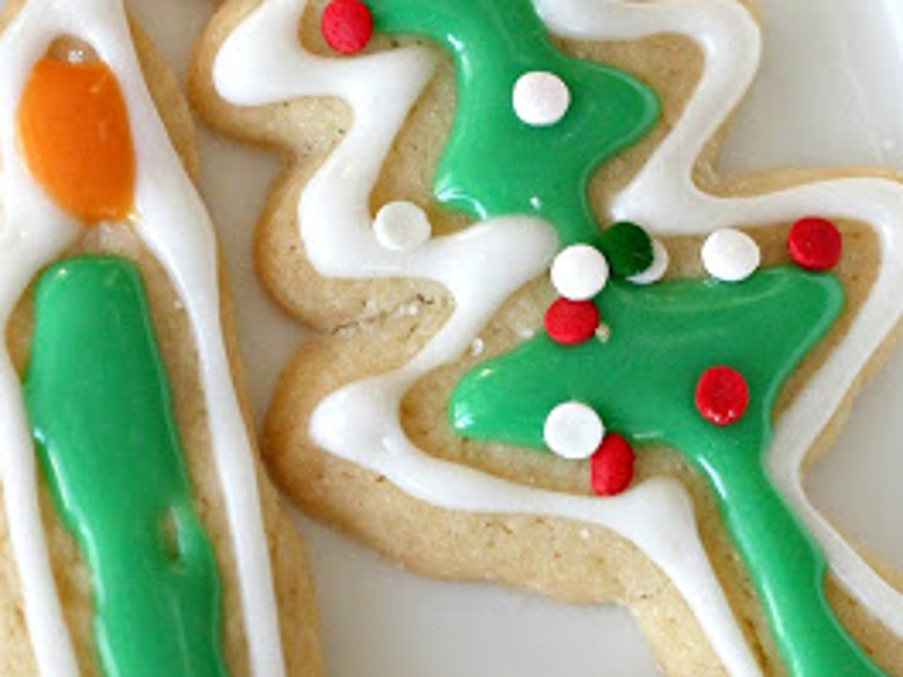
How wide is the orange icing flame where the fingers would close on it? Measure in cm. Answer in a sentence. The true width of the orange icing flame is 0.8 centimeters.
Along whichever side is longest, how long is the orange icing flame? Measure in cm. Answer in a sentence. The actual length of the orange icing flame is close to 1.2 centimeters.
